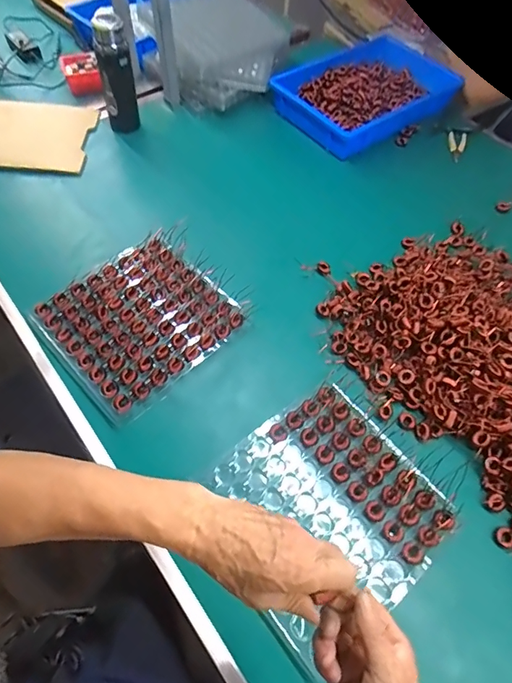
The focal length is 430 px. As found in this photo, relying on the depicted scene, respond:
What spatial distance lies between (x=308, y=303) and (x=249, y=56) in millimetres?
731

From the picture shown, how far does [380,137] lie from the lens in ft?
3.512

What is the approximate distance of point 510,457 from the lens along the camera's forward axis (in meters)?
0.618

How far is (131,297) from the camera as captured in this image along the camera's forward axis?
76.8 centimetres

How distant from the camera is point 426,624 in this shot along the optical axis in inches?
21.73

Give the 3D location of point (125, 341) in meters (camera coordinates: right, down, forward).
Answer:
(-0.218, 0.001, 0.718)

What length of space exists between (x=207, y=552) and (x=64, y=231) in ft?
2.378

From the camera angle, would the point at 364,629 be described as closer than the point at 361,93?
Yes

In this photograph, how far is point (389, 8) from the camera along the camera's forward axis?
1.364m

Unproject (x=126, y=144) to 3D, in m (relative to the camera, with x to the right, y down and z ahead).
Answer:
(-0.316, -0.482, 1.051)

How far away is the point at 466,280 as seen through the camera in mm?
815

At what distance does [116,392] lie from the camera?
2.198ft

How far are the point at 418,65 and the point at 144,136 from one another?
0.780 meters

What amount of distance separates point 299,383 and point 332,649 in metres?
0.398

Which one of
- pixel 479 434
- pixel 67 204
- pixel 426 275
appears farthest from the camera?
pixel 67 204

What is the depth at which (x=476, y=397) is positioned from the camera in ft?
2.123

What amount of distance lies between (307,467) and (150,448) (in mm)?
234

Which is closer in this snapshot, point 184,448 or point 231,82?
point 184,448

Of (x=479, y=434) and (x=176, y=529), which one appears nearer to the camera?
(x=176, y=529)

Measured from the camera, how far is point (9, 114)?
1.005m

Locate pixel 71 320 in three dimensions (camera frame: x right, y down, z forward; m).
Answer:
(-0.317, -0.037, 0.736)

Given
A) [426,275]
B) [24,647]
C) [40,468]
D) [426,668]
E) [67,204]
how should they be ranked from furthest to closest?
[67,204]
[426,275]
[426,668]
[24,647]
[40,468]

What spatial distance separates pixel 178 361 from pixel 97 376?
0.129 metres
